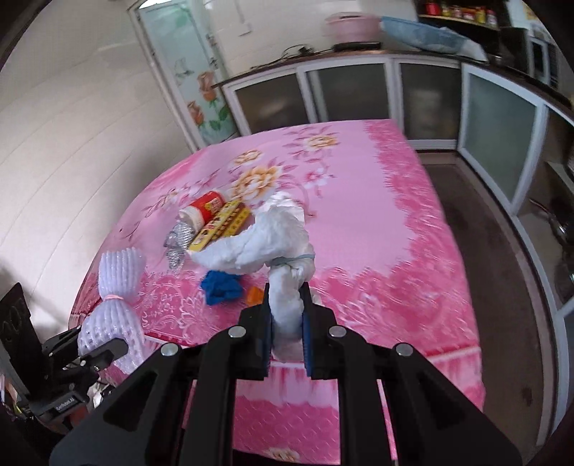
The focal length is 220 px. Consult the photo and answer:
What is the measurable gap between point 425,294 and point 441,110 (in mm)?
1292

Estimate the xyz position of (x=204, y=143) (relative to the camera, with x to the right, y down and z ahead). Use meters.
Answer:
(-0.828, -0.901, 1.979)

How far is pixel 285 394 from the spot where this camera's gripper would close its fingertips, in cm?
14.6

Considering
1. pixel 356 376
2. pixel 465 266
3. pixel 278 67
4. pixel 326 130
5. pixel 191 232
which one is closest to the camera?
pixel 356 376

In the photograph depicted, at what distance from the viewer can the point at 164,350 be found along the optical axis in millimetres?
63

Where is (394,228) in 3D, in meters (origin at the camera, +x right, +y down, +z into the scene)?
(0.160, -0.008, 0.300)

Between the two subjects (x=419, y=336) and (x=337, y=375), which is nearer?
(x=337, y=375)

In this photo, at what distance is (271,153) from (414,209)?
37.9 cm

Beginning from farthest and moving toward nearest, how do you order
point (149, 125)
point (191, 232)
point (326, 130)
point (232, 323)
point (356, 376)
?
point (149, 125) > point (326, 130) > point (191, 232) > point (232, 323) > point (356, 376)

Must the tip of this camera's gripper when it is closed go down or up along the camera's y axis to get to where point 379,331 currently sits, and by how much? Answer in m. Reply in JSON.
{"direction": "down", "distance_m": 0.073}

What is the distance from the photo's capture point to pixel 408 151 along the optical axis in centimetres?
43.6

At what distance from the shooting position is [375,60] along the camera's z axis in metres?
0.779

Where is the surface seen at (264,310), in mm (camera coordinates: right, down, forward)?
(-10, 34, 93)

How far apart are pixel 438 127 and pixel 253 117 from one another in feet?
3.726

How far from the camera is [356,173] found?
41.1 centimetres

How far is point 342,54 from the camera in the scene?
78.6 centimetres

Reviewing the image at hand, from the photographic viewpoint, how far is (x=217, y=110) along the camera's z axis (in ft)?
6.456

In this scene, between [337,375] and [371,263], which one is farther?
[371,263]

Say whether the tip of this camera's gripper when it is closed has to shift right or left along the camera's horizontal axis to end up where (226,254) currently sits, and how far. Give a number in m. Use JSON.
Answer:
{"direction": "left", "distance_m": 0.037}

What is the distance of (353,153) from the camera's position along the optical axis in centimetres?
46.0

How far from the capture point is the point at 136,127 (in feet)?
4.125

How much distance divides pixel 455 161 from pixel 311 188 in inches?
51.59

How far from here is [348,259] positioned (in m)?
0.289

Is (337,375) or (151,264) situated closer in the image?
(337,375)

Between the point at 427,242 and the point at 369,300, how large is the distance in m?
0.125

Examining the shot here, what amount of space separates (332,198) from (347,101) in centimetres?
92.4

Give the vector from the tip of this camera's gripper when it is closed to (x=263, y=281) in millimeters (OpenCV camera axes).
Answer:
(-33, 30, 171)
